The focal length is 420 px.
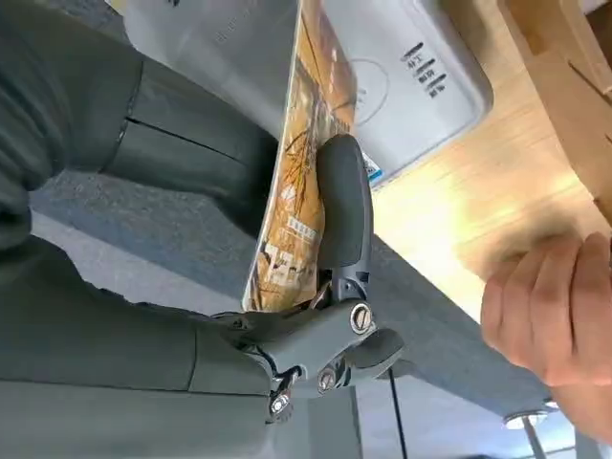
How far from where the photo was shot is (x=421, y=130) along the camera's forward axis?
6.53 inches

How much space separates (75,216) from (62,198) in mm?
83

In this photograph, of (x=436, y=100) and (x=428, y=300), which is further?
(x=428, y=300)

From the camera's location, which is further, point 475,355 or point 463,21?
point 475,355

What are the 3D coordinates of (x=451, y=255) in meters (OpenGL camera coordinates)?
(0.103, -0.019, -0.288)

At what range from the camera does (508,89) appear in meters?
0.189

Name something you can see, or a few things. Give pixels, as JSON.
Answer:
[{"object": "card", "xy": [297, 187]}]

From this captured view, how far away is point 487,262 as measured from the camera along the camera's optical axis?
0.970 ft

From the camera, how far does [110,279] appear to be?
5.194 feet

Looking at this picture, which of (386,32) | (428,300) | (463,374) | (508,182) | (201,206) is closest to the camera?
(386,32)

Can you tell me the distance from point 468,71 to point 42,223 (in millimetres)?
1474

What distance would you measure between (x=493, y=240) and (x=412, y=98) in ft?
0.527

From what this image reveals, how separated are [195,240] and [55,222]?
430 millimetres

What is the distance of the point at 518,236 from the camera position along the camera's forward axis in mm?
276

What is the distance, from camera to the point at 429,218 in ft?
0.842

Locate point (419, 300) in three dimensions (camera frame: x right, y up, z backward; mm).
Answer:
(507, -319, -1834)

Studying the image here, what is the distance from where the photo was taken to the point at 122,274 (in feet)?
5.124

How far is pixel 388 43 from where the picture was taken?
139mm
